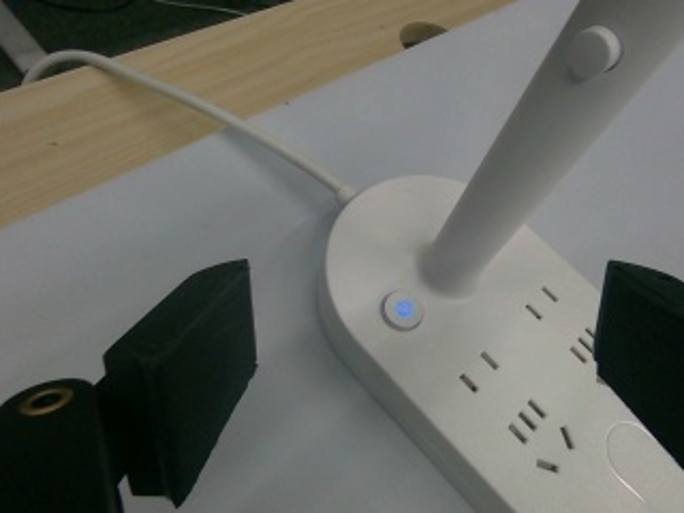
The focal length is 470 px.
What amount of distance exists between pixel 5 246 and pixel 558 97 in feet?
0.707

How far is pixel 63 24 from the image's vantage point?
4.027ft

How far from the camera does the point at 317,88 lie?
0.885 feet

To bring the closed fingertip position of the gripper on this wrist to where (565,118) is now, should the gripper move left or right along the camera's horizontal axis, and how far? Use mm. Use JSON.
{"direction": "right", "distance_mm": 32}

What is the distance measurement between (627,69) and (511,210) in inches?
2.06

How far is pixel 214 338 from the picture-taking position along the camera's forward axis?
82 mm

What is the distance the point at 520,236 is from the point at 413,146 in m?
0.088

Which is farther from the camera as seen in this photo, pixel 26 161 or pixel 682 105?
pixel 682 105

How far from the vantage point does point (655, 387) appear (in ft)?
0.255

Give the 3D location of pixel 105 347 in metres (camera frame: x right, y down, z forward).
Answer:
(-0.091, 0.035, 0.188)

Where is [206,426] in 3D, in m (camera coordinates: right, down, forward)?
(-0.022, 0.028, 0.079)

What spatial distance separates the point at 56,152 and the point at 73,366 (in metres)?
0.126

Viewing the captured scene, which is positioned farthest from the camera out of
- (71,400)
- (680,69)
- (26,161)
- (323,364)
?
(680,69)

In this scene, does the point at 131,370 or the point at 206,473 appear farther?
the point at 206,473

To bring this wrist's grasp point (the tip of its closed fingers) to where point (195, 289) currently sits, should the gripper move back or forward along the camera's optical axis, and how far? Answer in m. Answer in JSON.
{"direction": "back", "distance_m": 0.026}

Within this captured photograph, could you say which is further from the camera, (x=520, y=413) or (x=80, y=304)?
(x=80, y=304)

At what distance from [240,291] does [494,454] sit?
0.115 m

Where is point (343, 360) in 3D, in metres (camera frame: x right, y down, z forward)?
(0.001, 0.043, 0.193)

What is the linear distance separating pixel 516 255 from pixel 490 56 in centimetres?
17.7

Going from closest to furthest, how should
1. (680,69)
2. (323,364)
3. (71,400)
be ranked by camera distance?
1. (71,400)
2. (323,364)
3. (680,69)

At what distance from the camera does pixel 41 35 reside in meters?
1.199

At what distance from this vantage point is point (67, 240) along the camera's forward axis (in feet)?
0.680

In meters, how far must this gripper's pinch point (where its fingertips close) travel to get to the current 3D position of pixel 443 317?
0.070

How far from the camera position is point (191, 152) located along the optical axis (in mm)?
237

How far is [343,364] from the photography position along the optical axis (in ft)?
0.641

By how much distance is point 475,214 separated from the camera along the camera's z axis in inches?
5.65

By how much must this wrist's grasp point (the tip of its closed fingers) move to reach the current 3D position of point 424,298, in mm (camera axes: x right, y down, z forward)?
(13, 9, 68)
